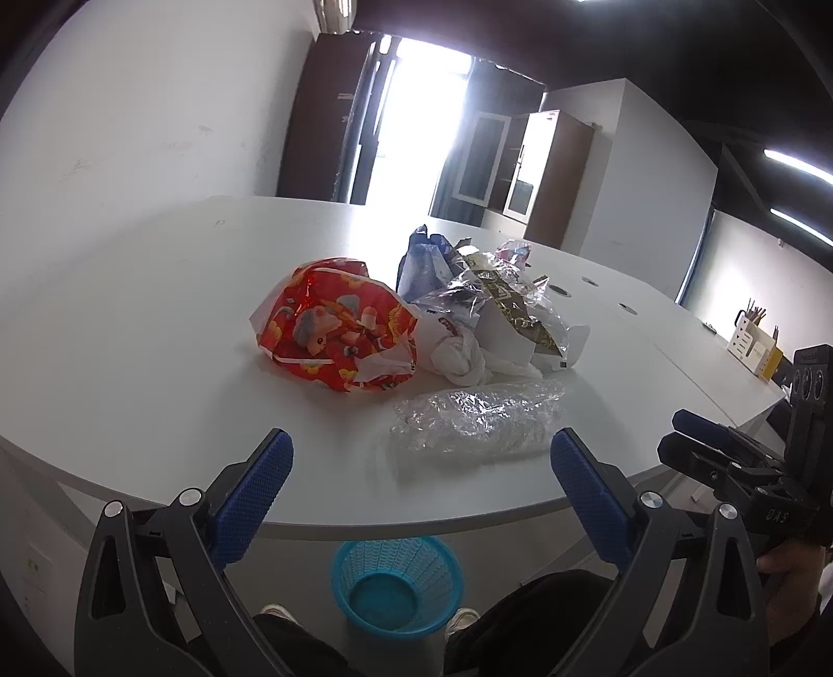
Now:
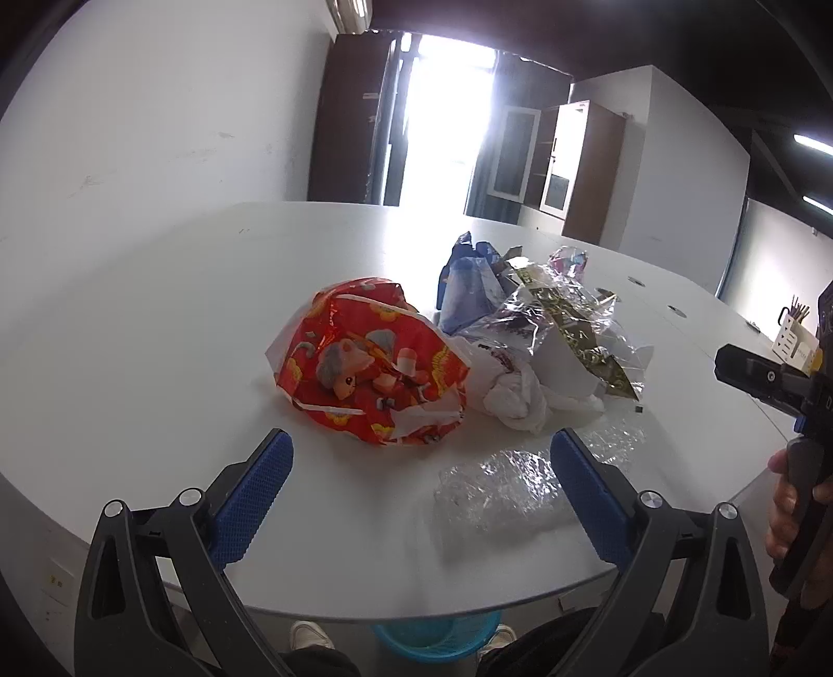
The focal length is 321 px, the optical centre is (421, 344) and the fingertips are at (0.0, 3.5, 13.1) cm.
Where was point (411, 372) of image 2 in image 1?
[372, 326]
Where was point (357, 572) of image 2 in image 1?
[326, 488]
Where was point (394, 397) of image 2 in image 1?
[358, 346]
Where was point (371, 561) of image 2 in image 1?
[338, 479]
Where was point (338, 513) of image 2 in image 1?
[310, 443]
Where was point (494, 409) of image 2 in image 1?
[441, 365]
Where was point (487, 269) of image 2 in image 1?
[438, 254]
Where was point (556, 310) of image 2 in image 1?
[493, 286]
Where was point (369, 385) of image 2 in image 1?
[337, 339]
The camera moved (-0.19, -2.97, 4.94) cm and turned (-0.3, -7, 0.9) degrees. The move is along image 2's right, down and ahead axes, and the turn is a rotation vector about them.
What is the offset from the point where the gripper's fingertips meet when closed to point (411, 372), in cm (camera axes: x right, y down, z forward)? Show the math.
Same point in image 1: (372, 326)
Lens distortion: small
Without the rotation = (372, 326) rotated by (0.3, 7, -0.9) degrees = (411, 325)
Disparity in y = 325 - 372 = -47 px
Pixels from centre = 325 - 344 = -19 px
Depth = (focal length × move down - pixels from centre × move ahead) / disparity = (321 × (-2.97) - (-19) × 4.94) / (-47) = (-953.37 - (-93.86)) / (-47) = -859.51 / (-47) = 18.3 cm
Right of the camera = (x - centre x) × depth / focal length = (411 - 421) × 18.3 / 321 = -0.6 cm
Down from the camera = (y - centre y) × depth / focal length = (372 - 344) × 18.3 / 321 = 1.6 cm
From the fingertips = (right, down, depth) - fingertips = (-0.6, 1.6, 18.3) - (0.0, 3.5, 13.1) = (-0.6, -1.9, 5.2) cm
Is that point where the fingertips would close? no
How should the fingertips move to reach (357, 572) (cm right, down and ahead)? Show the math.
Same point in image 1: (326, 488)
Lens distortion: too large to triangulate
Depth ≈ 13.0 cm
Right of the camera ≈ -3.2 cm
Down from the camera ≈ 11.5 cm
From the fingertips = (right, down, depth) - fingertips = (-3.2, 11.5, 13.0) - (0.0, 3.5, 13.1) = (-3.2, 8.0, -0.1) cm
Is that point where the fingertips would close? no
